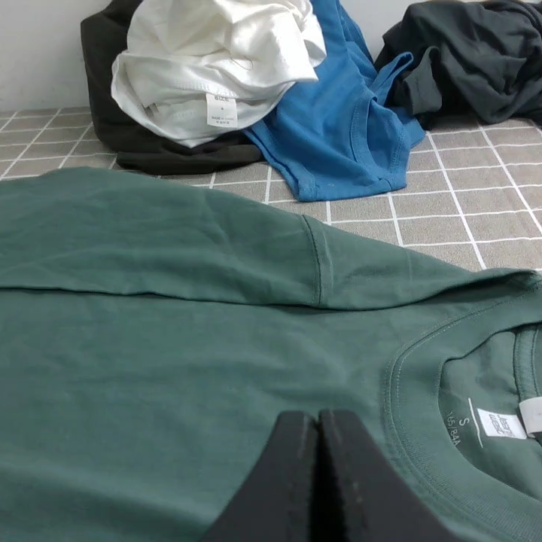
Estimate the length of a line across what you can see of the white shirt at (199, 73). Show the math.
Actual size ≈ 17.7 cm
Edge pixels: (113, 73), (315, 73)
Apparent size = 315 - 113 = 202 px
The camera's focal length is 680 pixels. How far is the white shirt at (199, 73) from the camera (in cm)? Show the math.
Depth = focal length * actual size / apparent size = 680 * 17.7 / 202 = 59.6 cm
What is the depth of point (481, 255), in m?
0.448
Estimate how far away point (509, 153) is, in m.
0.583
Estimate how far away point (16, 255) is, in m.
0.474
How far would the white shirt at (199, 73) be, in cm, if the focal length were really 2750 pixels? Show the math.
Depth = focal length * actual size / apparent size = 2750 * 17.7 / 202 = 241.0 cm
